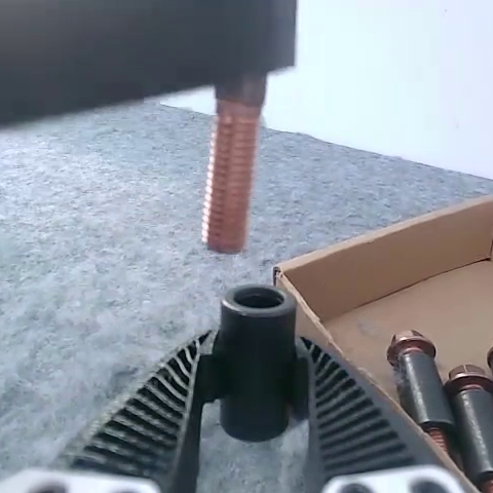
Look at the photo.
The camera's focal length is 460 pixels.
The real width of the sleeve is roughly 0.7 in.
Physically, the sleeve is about 1.6 in in length.
